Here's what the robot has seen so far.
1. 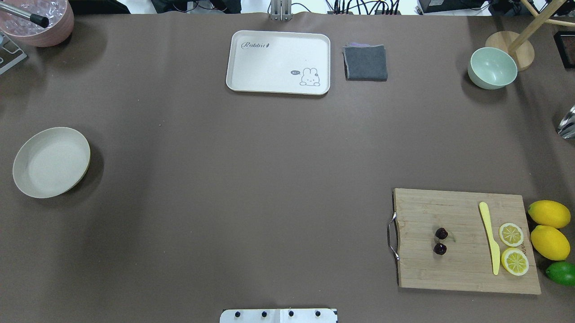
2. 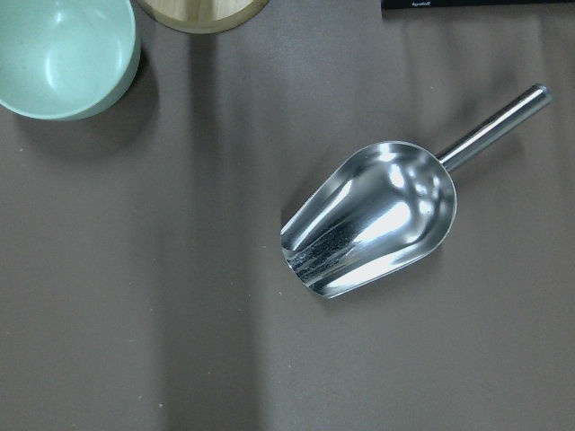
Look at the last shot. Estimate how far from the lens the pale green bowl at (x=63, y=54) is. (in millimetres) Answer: 372 mm.
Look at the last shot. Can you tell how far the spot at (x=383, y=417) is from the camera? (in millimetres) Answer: 351 mm.
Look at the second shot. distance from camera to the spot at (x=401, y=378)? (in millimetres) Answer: 352 mm.
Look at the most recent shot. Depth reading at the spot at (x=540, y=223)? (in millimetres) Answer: 353 mm.
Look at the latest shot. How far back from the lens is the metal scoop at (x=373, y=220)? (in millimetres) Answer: 340 mm.
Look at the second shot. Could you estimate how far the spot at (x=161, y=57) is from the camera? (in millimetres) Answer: 377 mm.
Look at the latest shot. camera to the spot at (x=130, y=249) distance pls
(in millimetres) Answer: 369 mm.
